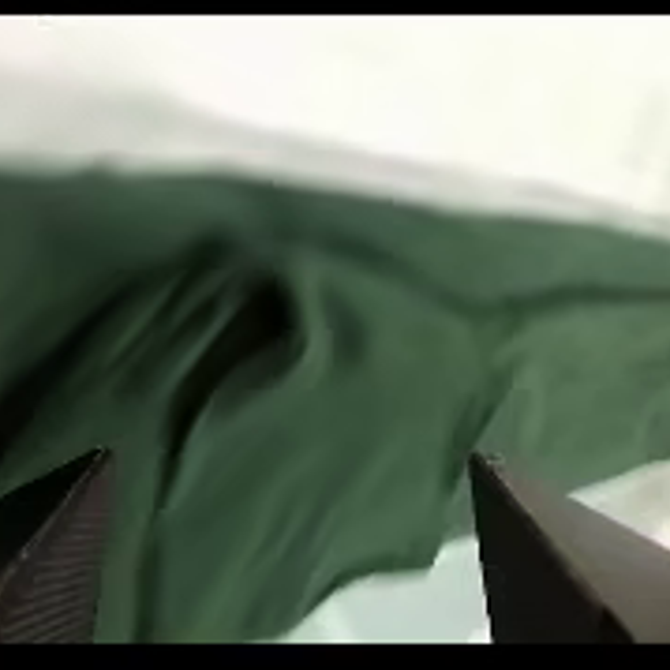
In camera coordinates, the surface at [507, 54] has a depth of thirteen inches.
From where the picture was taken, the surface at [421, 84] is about twelve inches away.
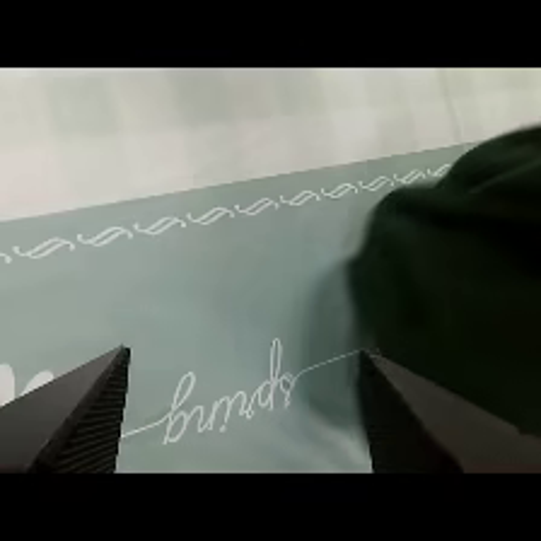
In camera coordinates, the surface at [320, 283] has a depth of sixteen inches.
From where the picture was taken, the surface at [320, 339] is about sixteen inches away.
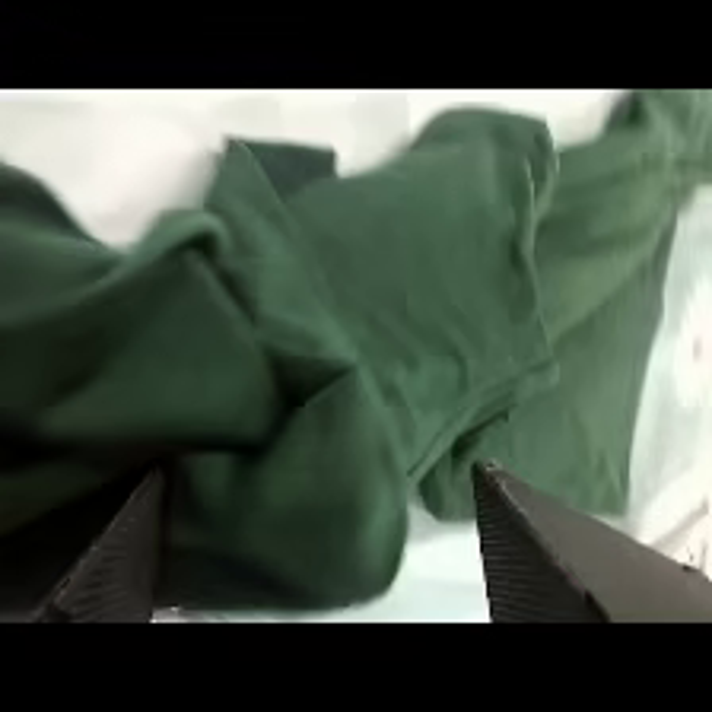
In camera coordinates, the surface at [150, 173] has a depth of ten inches.
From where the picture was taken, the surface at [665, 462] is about twenty-six inches away.
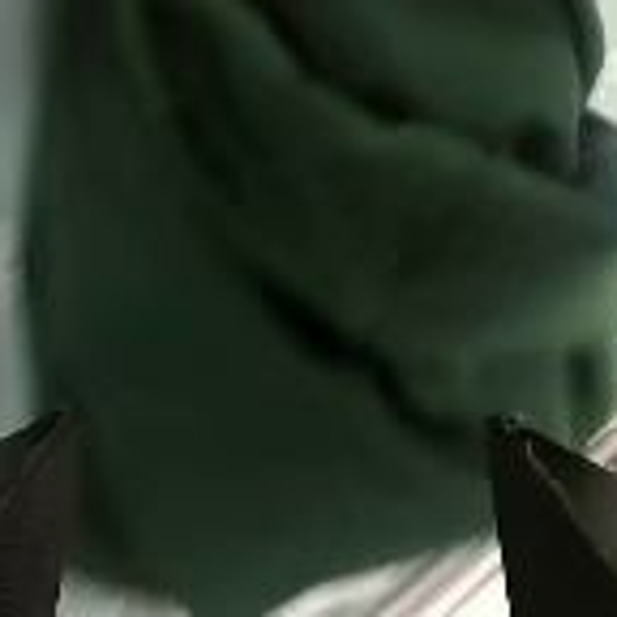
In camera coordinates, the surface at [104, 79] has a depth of nine inches.
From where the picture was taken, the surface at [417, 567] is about sixteen inches away.
